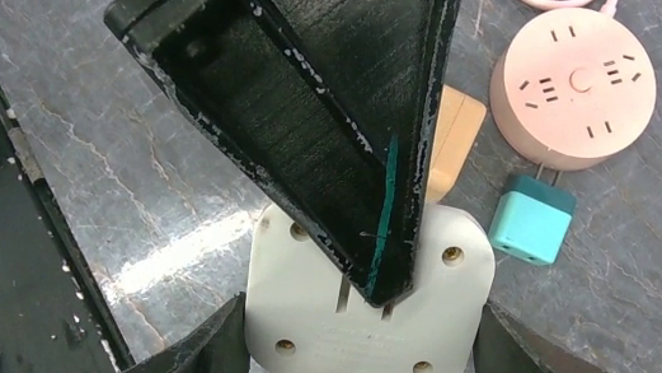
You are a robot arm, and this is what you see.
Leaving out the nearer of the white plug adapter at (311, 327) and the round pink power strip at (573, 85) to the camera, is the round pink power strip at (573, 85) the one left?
yes

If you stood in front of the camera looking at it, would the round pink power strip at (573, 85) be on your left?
yes

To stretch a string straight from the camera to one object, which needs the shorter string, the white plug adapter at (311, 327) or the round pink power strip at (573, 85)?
the white plug adapter

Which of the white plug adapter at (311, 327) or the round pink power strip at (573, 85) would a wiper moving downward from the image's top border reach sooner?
the round pink power strip

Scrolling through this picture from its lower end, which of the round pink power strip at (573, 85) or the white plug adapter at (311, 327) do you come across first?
the white plug adapter

